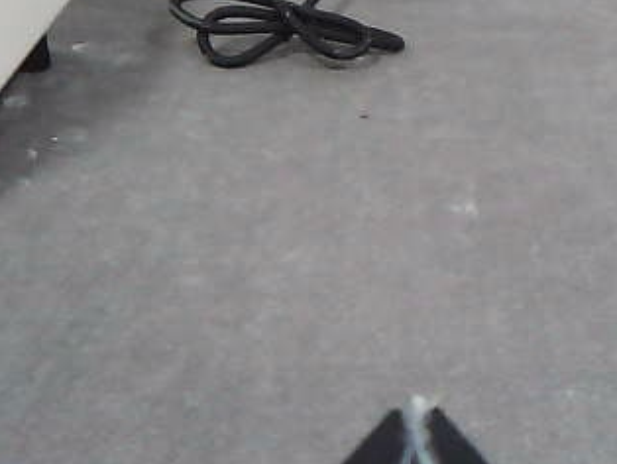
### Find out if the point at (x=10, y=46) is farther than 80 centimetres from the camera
No.

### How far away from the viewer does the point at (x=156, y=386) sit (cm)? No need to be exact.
31 centimetres, roughly.

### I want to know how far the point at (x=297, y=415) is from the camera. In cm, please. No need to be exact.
The depth is 30 centimetres.

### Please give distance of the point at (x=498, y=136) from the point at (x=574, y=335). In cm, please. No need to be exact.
Estimated: 17 centimetres.

